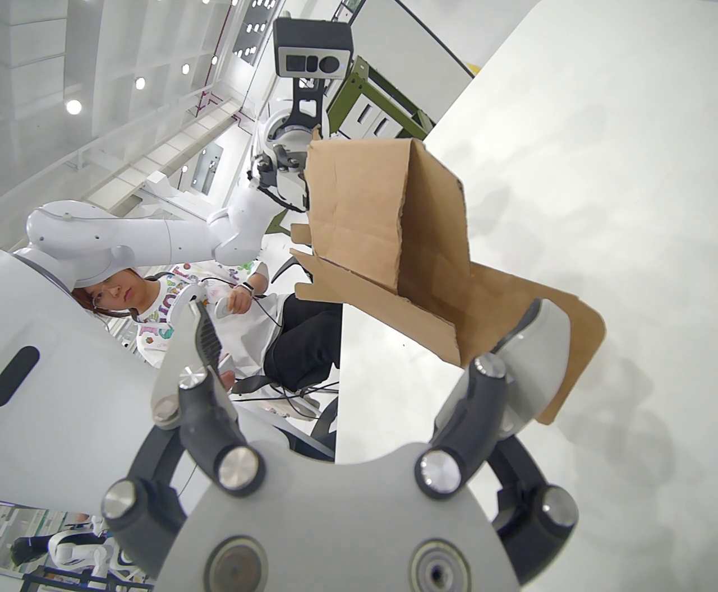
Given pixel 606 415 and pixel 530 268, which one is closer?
pixel 606 415

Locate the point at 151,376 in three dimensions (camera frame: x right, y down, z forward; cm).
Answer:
(-32.6, 16.1, 40.5)

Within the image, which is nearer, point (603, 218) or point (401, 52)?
point (603, 218)

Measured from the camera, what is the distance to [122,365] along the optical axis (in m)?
0.364

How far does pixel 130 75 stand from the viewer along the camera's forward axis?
3.745 metres

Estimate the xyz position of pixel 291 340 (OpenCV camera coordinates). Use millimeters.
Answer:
(-198, 195, 812)

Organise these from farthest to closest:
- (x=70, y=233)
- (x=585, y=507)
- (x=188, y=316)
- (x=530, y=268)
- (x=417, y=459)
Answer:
(x=70, y=233)
(x=530, y=268)
(x=585, y=507)
(x=188, y=316)
(x=417, y=459)

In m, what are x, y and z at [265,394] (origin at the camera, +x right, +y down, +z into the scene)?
(-0.323, 0.422, 0.927)

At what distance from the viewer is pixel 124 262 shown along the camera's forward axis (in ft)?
1.522

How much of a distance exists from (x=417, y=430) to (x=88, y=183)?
5799 mm

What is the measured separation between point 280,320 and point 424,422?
2.489ft

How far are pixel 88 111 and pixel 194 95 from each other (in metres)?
2.179

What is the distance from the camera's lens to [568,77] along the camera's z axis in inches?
11.05

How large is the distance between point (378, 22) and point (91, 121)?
484.3 cm

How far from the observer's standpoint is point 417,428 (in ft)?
0.918

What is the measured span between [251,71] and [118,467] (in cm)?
666.8

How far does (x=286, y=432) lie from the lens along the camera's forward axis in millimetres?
590

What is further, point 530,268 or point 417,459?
point 530,268

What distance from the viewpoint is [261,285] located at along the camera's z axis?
981 mm

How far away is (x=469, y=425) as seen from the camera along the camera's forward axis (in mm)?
68

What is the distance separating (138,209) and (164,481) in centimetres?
575.2

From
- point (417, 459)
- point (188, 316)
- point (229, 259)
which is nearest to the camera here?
point (417, 459)

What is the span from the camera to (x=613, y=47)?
0.240m
